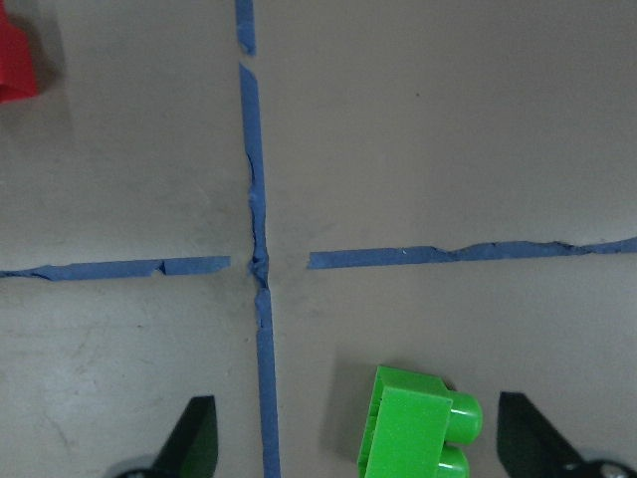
required vertical gripper shift to the red block at column 18, row 85, wrist frame: 13.0 cm up
depth to the red block at column 18, row 85: 24.9 cm
the red block at column 18, row 85 side relative to gripper (left/right): Left
